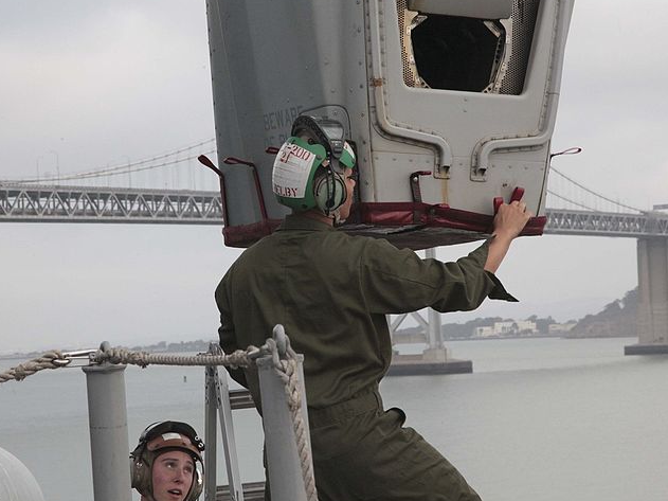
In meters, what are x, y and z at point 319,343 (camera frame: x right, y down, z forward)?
(-0.04, 0.22, 2.93)

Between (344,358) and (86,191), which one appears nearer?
(344,358)

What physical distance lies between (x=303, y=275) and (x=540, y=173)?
201cm

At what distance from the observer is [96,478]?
2596mm

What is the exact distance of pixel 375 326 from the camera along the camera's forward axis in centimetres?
297

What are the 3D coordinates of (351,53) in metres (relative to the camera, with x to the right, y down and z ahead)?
(0.07, -0.72, 4.42)

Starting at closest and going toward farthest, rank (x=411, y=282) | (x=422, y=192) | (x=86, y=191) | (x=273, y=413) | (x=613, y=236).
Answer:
(x=273, y=413), (x=411, y=282), (x=422, y=192), (x=86, y=191), (x=613, y=236)

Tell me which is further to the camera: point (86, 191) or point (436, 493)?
point (86, 191)

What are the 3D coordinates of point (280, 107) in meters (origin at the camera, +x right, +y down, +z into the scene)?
(-0.21, -0.55, 4.67)

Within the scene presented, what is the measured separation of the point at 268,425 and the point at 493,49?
9.52 ft

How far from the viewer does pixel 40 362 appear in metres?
2.60

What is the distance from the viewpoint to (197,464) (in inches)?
154

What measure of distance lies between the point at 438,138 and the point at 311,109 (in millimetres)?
486

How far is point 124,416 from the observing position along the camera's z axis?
8.59ft

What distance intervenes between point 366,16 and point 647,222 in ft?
245

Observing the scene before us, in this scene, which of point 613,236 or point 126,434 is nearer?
point 126,434

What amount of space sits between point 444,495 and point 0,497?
201cm

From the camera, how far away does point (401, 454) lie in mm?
2923

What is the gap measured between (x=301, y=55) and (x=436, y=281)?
1.86 m

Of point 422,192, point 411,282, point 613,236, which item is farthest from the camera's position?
point 613,236

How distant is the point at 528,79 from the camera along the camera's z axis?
4806 mm

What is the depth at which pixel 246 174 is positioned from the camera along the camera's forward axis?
495 cm

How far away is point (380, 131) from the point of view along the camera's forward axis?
4.40 metres
